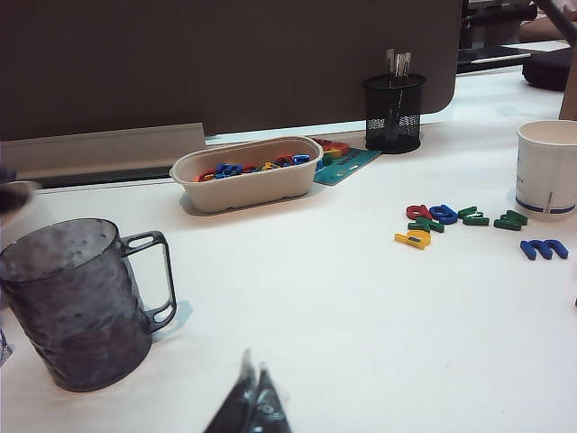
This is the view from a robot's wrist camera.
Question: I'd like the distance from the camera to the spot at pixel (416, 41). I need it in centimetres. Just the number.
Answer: 64.1

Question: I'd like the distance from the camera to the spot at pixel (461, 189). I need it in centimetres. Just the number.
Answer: 49.2

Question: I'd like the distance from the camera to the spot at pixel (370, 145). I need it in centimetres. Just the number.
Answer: 64.1

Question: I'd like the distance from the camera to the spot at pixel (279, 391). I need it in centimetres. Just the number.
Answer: 27.1

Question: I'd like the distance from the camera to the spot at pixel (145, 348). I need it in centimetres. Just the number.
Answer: 30.8

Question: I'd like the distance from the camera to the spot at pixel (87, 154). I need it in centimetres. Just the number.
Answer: 68.8

